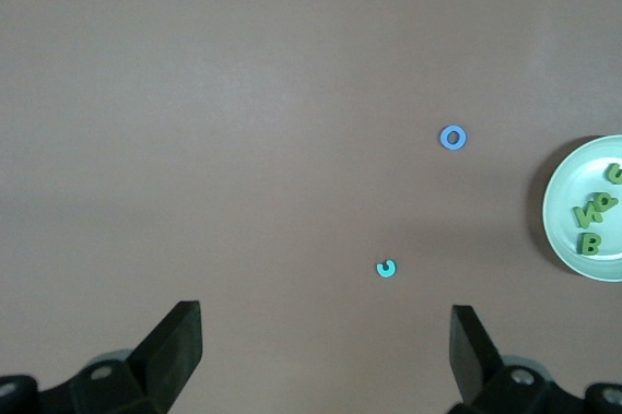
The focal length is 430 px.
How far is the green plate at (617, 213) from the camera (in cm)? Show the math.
Real size ~ 19.7 cm
Endpoints: (617, 135), (617, 281)
Size in the image = 281 - 135 = 146 px
Distance from the camera = focal length * real size / size in the image = 430 * 19.7 / 146 = 58.0 cm
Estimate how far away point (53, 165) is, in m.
0.59
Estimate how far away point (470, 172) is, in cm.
58.3
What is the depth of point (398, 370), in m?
0.61
